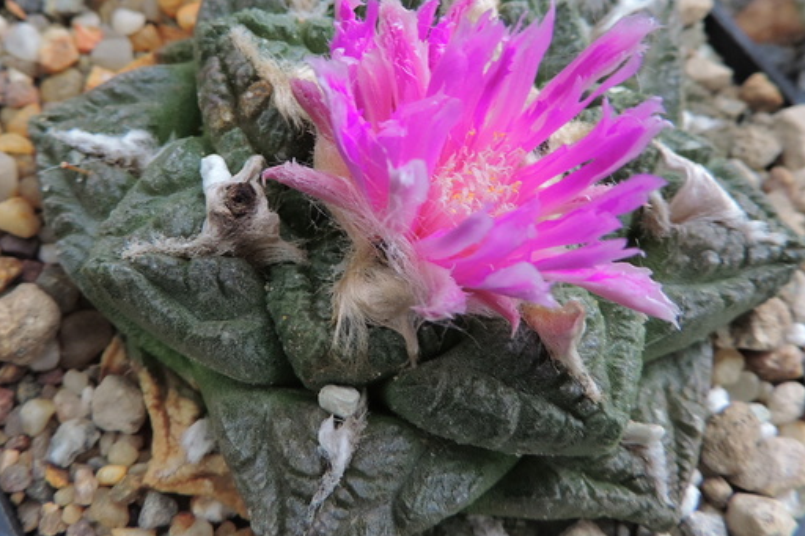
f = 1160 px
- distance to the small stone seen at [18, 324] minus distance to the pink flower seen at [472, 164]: 0.02 m
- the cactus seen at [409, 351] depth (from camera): 0.09 m
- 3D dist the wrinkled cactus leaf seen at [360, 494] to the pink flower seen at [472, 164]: 0.03 m
